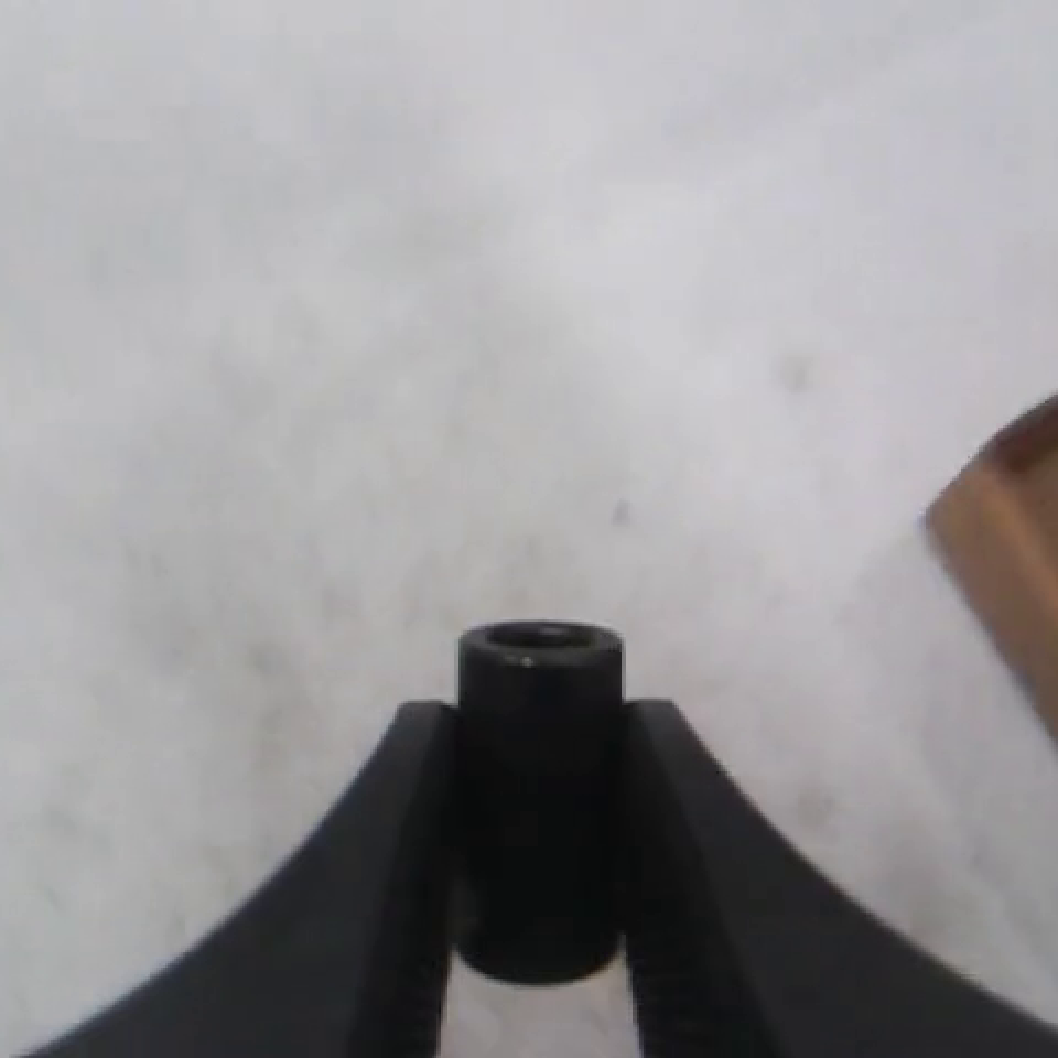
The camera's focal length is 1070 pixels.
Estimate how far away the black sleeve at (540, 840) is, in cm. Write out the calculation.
Physical size ≈ 3.6 cm
Endpoints: (540, 622), (540, 984)
Size in pixels = 984 - 622 = 362 px
Depth = focal length · physical size / size in pixels = 1070 · 3.6 / 362 = 10.6 cm
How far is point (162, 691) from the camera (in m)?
0.266
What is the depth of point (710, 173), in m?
0.284
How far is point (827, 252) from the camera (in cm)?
28.0
